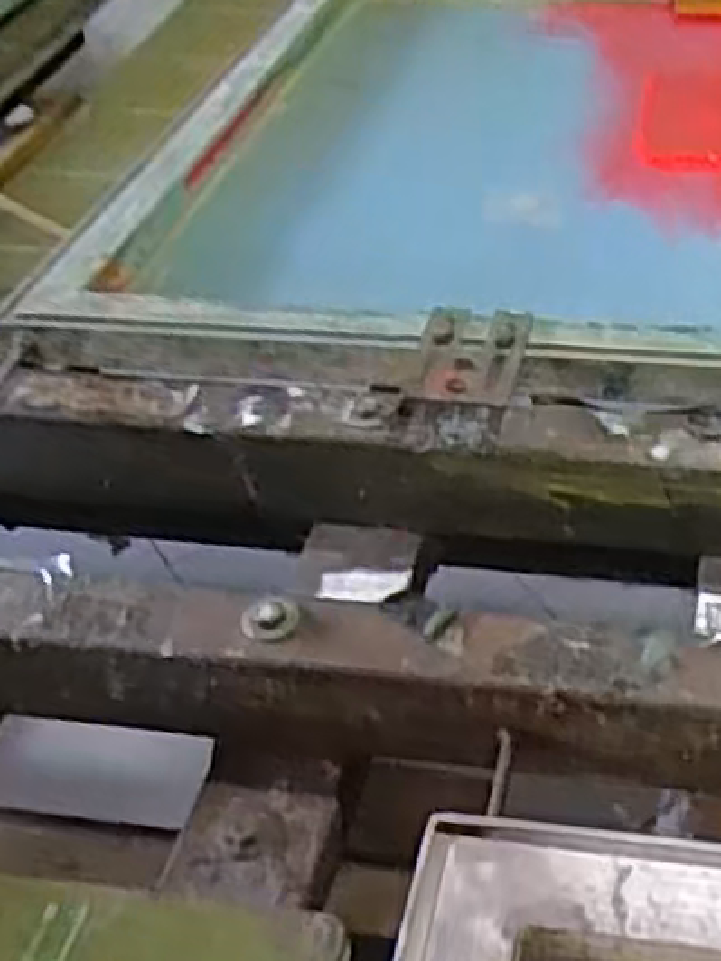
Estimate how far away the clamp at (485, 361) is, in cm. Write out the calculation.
Opposite edges: (423, 358), (524, 358)
Real size ≈ 4.9 cm
Size in pixels = 524 - 423 = 101 px
Focal length ≈ 1240 px
Depth = focal length * real size / size in pixels = 1240 * 4.9 / 101 = 60.2 cm
